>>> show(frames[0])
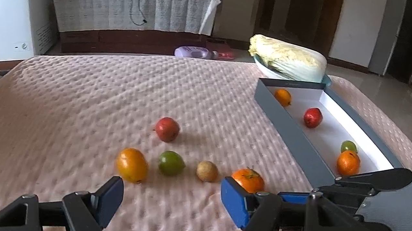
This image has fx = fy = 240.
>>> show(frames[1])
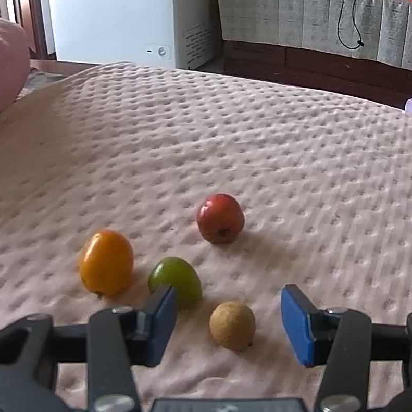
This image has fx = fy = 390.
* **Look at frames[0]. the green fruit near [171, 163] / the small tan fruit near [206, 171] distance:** 1.6 inches
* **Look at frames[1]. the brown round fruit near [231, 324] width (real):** 0.9 inches
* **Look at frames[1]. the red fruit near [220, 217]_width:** 1.2 inches
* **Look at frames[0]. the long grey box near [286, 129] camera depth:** 13.0 inches
